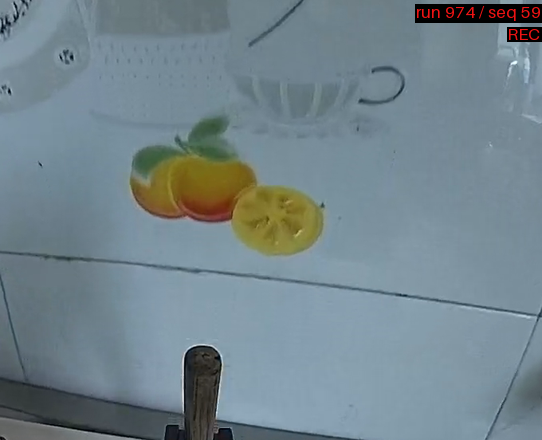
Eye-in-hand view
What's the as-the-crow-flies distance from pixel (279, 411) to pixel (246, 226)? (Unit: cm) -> My estimate is 12.5 centimeters.
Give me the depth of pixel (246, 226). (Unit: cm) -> 25.1 centimeters or so.
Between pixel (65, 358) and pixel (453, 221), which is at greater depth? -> Pixel (65, 358) is further.
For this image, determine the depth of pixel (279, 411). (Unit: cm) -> I'd say 29.3 centimeters.
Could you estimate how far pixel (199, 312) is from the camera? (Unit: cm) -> I'd say 27.3 centimeters.
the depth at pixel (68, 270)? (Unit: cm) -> About 27.3 centimeters from the camera.
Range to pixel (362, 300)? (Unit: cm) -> Roughly 25.8 centimeters from the viewpoint.
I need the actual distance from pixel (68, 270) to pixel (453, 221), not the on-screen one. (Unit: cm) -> The distance is about 21.6 centimeters.
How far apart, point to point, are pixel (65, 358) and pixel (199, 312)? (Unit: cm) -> ~10.8 centimeters
